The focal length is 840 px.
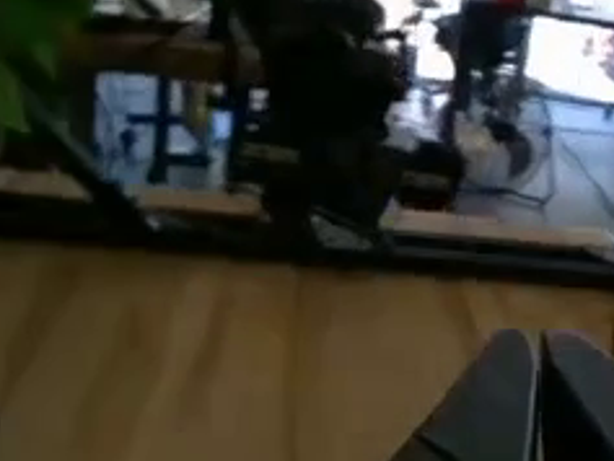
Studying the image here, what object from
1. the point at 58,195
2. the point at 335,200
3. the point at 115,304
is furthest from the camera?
the point at 58,195

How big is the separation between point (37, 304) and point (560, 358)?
0.726 meters

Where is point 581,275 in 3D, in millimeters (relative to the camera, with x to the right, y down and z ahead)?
(298, 50, 879)

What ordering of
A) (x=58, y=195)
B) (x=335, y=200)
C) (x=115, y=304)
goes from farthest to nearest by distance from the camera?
(x=58, y=195)
(x=115, y=304)
(x=335, y=200)

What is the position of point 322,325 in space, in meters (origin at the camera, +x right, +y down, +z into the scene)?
(0.017, 0.085, 0.767)

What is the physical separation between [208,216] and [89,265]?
0.128 metres

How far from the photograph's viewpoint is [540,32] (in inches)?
167.56

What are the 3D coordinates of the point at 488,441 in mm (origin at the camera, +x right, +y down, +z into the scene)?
(16, 18, 72)

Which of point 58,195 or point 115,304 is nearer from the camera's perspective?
point 115,304

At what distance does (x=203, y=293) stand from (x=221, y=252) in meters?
0.083

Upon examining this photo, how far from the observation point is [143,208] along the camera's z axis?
919 millimetres

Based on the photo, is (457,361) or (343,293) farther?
(343,293)

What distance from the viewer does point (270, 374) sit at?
67.8 centimetres

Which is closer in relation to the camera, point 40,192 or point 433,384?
point 433,384

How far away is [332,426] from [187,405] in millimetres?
106

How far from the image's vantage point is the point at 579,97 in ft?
14.319

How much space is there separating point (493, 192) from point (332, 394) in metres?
3.263

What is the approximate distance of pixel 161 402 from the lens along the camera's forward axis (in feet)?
2.087

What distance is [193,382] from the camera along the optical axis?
665 millimetres

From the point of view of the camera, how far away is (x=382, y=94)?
0.674 m

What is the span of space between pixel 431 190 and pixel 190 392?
263 millimetres

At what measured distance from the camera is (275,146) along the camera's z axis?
692 millimetres

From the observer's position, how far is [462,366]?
2.323 ft
